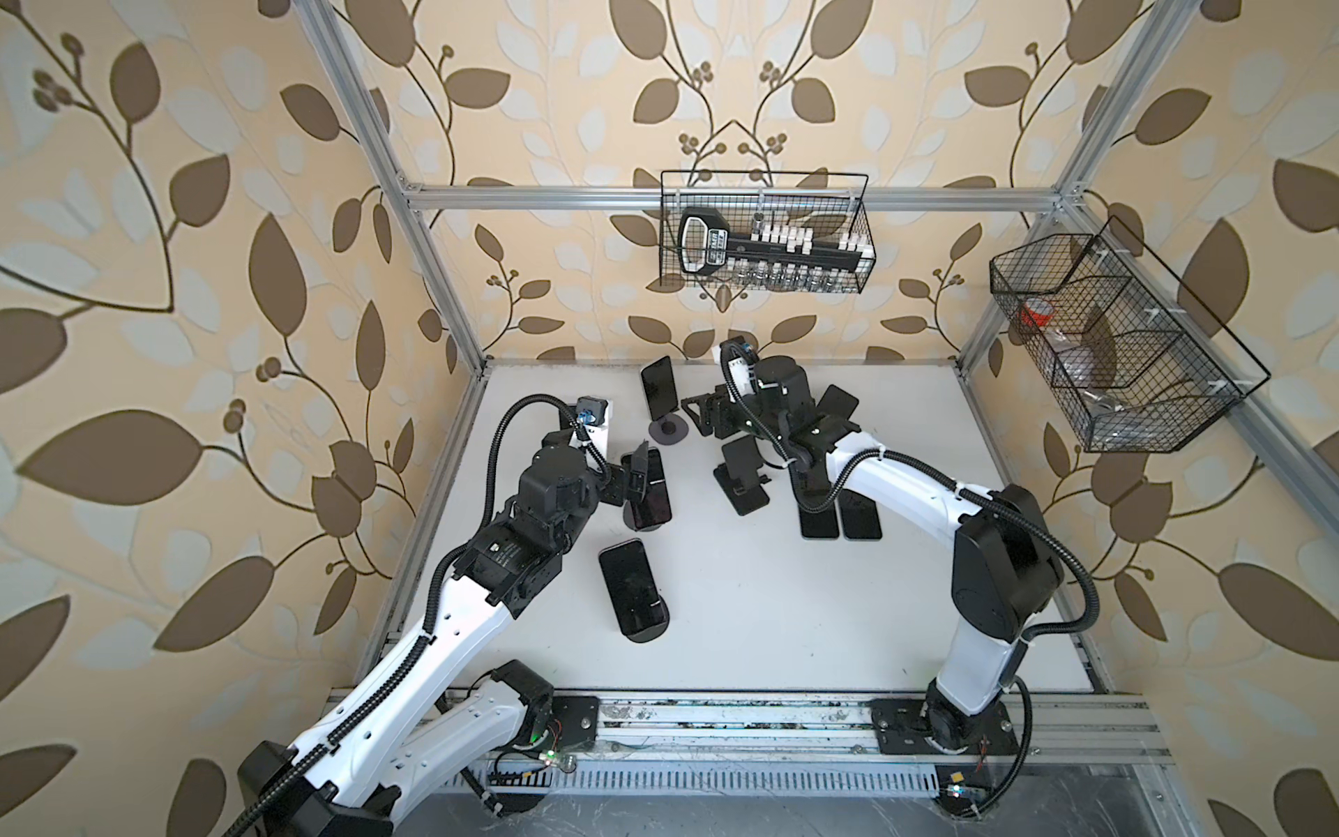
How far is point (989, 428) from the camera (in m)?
1.166
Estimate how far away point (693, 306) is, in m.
1.149
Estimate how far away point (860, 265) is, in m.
0.862
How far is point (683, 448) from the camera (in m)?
1.091
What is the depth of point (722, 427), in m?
0.766
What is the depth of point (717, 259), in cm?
89.2
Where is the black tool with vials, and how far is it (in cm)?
(775, 254), 85.6 cm
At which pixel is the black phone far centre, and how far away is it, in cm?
(657, 369), 97.6 cm
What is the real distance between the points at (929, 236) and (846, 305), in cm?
21.1
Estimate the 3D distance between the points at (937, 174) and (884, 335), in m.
0.378
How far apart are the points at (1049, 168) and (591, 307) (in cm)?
91.2
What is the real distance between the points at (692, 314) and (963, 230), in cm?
56.8
